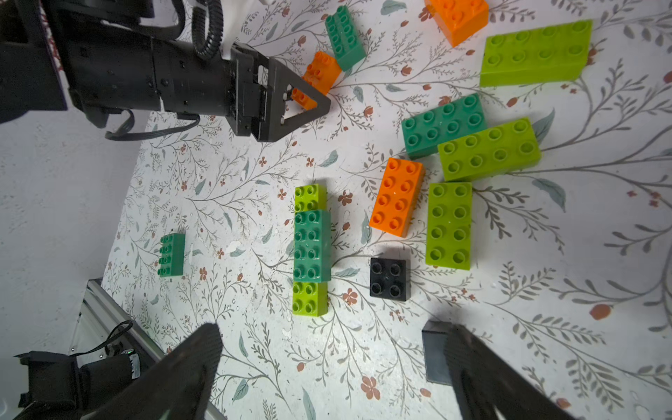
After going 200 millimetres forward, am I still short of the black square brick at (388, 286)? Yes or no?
no
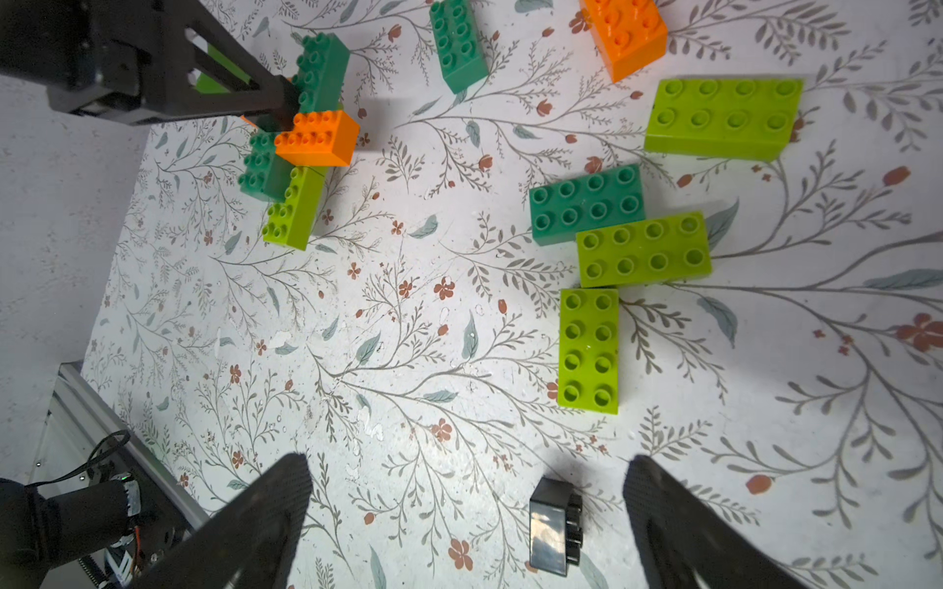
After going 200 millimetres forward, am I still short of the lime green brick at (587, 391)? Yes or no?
no
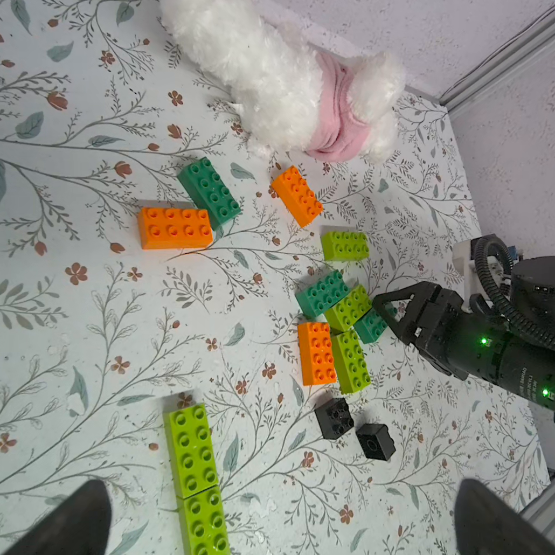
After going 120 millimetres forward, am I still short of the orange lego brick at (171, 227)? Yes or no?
yes
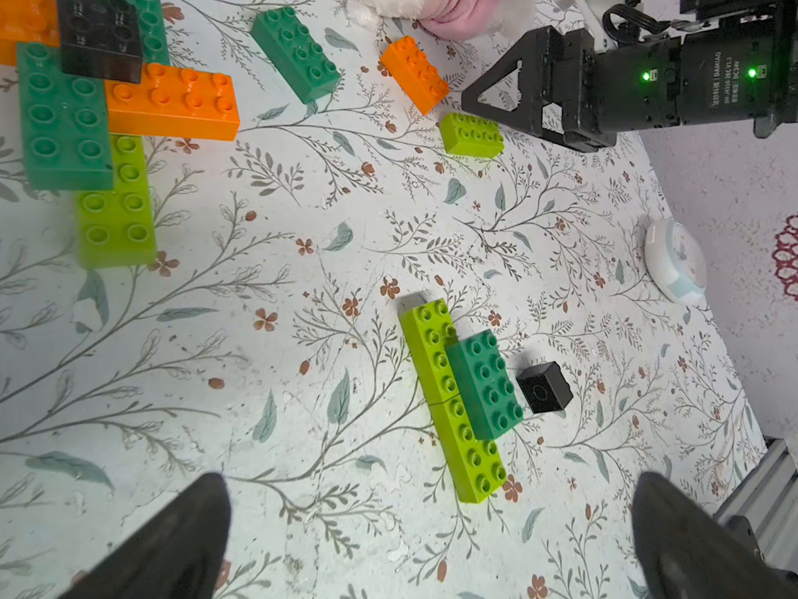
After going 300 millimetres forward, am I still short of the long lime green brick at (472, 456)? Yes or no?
no
